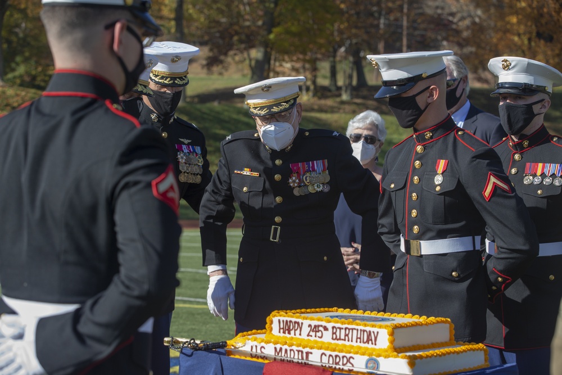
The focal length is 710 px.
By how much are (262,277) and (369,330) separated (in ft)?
5.17

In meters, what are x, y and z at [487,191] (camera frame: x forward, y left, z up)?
(3.57, -1.04, -0.02)

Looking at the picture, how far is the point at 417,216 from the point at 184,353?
4.76 ft

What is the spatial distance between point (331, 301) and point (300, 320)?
1.30 metres

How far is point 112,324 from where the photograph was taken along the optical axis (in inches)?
81.3

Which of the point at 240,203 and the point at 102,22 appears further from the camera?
the point at 240,203

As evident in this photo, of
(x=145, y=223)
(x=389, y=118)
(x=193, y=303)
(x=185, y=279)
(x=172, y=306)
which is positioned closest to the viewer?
(x=145, y=223)

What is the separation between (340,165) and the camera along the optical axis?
4.46 m

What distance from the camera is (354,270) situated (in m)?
5.62

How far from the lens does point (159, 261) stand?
2.09m

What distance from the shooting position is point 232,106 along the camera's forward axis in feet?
96.5

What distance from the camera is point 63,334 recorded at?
6.85ft

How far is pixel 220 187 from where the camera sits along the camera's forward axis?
4645 millimetres

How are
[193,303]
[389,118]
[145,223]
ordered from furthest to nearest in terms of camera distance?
[389,118] → [193,303] → [145,223]

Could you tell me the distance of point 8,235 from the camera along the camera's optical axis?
2256mm

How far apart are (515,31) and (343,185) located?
20.4m

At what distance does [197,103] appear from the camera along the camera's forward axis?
30.2 m

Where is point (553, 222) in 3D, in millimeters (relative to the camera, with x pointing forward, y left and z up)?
(4199, -1607, -206)

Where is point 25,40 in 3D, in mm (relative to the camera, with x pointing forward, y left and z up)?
(32312, 11623, 6660)

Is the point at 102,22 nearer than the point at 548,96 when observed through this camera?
Yes

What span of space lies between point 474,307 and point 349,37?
29.4m

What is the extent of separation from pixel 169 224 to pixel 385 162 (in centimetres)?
248
